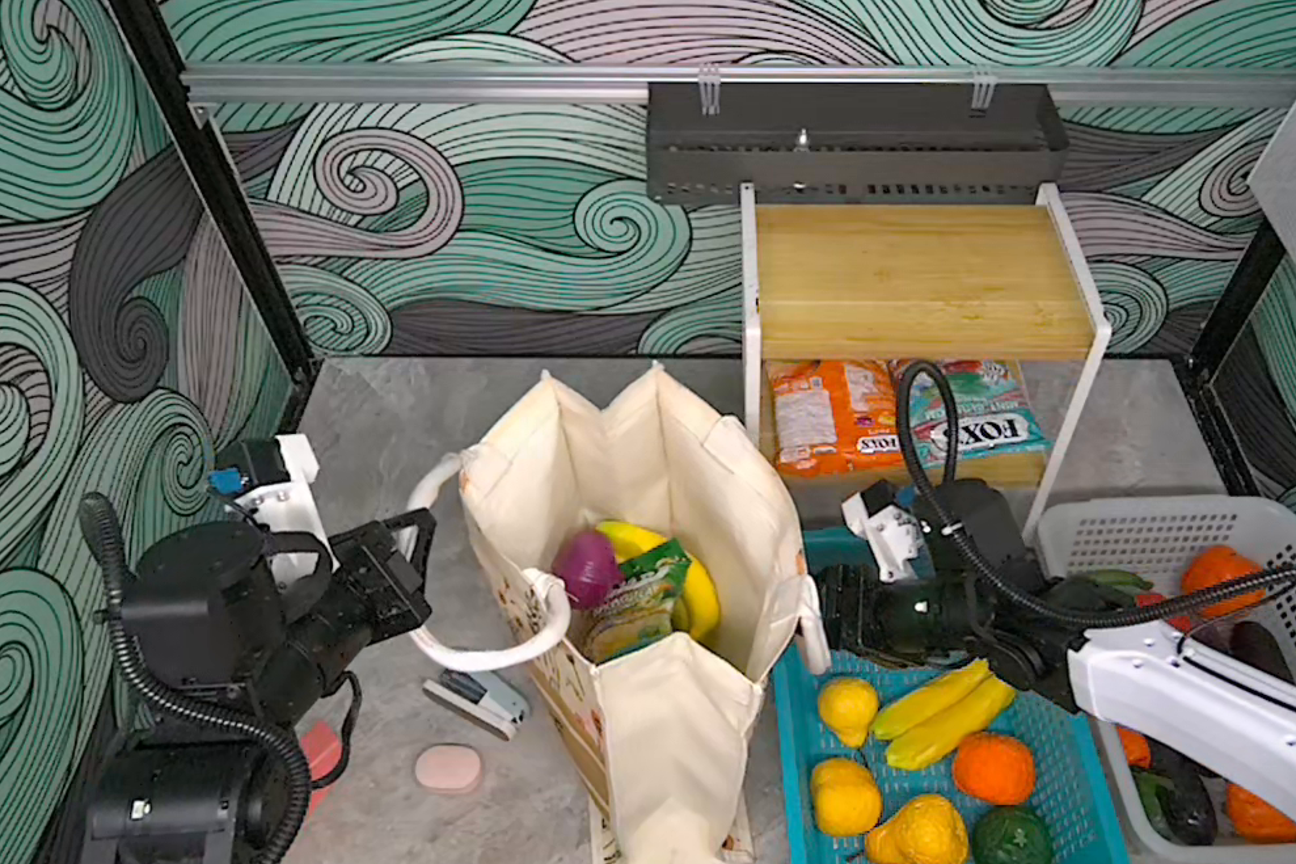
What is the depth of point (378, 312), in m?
1.228
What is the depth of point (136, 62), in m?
0.928
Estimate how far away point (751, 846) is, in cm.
84.8
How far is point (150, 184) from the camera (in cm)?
95.8
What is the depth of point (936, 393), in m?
0.814
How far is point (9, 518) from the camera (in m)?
0.773
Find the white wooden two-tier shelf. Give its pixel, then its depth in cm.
(826, 283), 82.2 cm
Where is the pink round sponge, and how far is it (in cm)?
(442, 768), 87.8 cm
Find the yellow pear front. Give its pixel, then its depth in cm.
(925, 834), 79.3 cm
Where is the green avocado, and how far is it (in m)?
(1010, 842), 0.797 m
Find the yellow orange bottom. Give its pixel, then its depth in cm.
(848, 801), 82.0 cm
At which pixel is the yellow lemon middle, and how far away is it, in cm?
(849, 707), 88.4 cm
